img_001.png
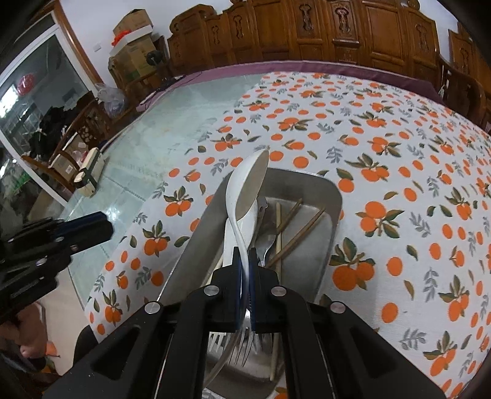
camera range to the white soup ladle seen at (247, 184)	13.7 centimeters
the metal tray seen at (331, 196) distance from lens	16.7 centimeters
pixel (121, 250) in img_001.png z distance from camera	26.1 centimeters
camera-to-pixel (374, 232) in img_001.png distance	17.1 centimeters
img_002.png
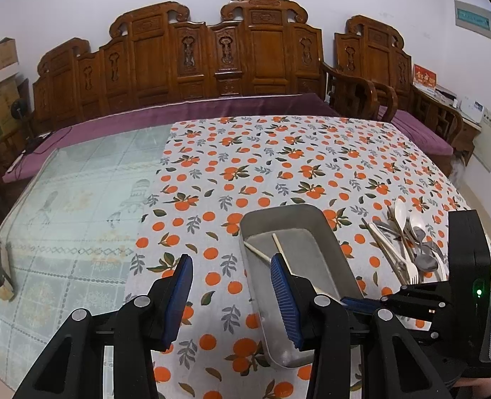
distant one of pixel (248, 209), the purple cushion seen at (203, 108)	the purple cushion seen at (203, 108)
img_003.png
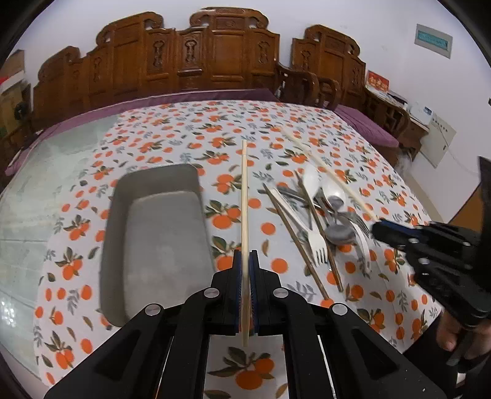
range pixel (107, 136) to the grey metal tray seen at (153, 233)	40.2 centimeters
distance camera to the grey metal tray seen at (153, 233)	23.3 centimeters
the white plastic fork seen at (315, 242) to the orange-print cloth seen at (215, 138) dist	31.4 centimeters
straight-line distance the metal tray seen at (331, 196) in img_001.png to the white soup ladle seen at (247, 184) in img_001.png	8.7 centimeters
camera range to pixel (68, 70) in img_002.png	92.3 centimeters
